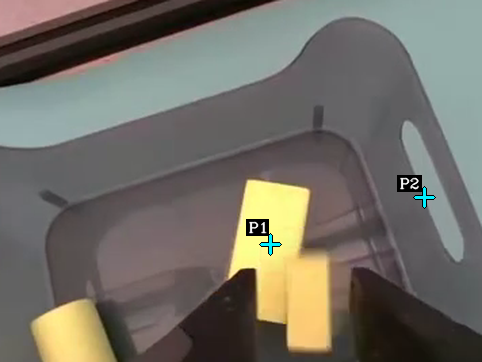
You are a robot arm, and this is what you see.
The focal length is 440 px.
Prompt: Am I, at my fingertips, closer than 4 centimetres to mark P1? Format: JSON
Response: {"estimate": false}

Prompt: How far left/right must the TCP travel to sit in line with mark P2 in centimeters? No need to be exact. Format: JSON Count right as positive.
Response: {"right_cm": 7}

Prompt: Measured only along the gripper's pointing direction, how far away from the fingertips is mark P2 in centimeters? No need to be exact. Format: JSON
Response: {"estimate_cm": 12}

